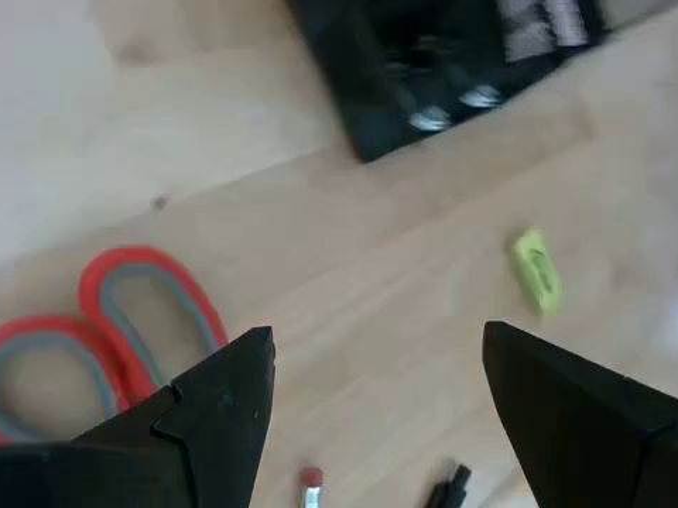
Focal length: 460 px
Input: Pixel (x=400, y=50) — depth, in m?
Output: Approximately 0.174 m
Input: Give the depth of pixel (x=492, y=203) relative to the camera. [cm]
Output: Approximately 24.0 cm
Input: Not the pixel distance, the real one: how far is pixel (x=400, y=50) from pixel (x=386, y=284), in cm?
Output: Approximately 9.7 cm
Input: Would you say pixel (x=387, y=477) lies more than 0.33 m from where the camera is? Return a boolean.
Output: False
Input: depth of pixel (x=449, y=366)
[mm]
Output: Approximately 222 mm
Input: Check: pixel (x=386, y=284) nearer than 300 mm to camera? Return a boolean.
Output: True
